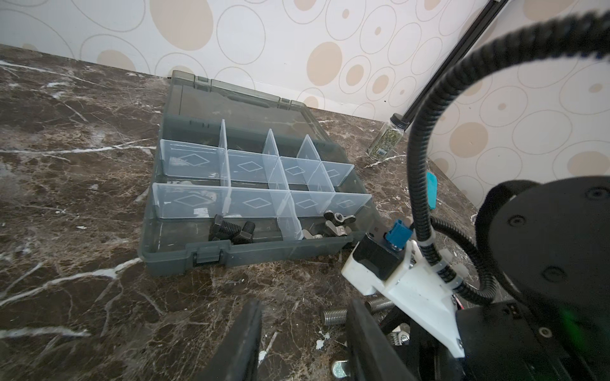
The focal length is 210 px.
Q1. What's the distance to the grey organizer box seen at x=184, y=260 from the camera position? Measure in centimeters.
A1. 19 centimeters

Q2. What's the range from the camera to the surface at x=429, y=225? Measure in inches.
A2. 5 inches

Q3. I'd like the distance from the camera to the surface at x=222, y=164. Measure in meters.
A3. 0.28 meters

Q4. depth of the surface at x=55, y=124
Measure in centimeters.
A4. 27 centimeters

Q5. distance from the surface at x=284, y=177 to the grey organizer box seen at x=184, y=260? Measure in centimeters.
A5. 15 centimeters

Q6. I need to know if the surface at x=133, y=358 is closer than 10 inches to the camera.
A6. yes

